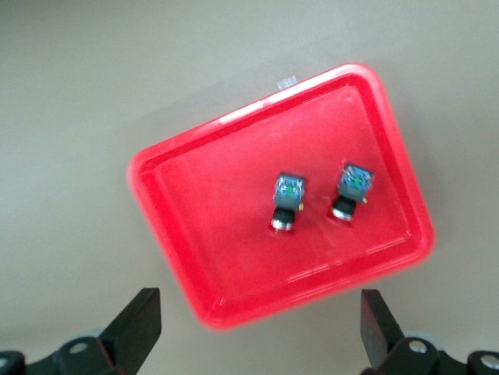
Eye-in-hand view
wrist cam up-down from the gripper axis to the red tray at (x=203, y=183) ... Up by 0.014 m.
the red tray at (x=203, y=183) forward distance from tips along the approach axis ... 0.300 m.
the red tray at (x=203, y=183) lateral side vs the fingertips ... Left.
